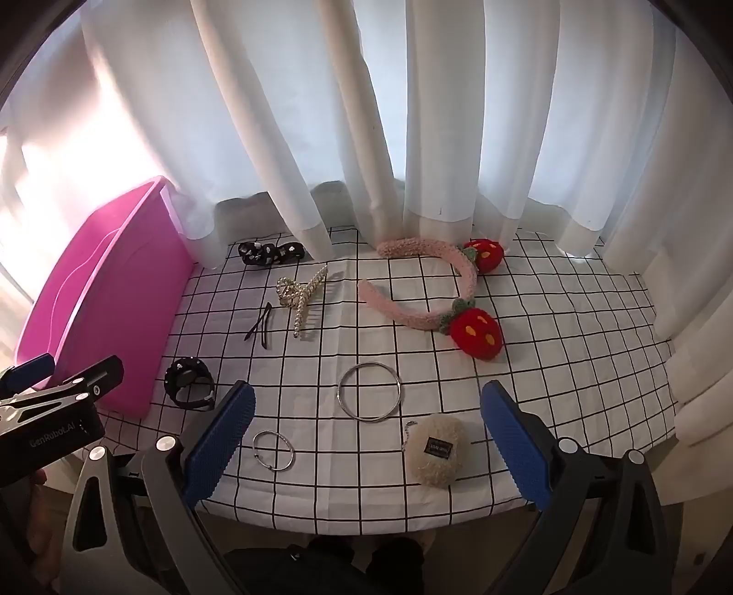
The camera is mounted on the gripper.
(1) Depth estimate for the surface at (x=451, y=311), please.
Solution: Its depth is about 0.327 meters.
(2) Which lies at a shorter distance from the camera: the surface at (x=478, y=488) or the surface at (x=294, y=313)?
Solution: Pretty sure it's the surface at (x=478, y=488).
(3) Which lies at the greater depth: the surface at (x=584, y=324) or the surface at (x=230, y=473)?
Solution: The surface at (x=584, y=324) is more distant.
(4) Depth of the surface at (x=357, y=528) from the viewer?
Solution: Close to 0.228 meters.
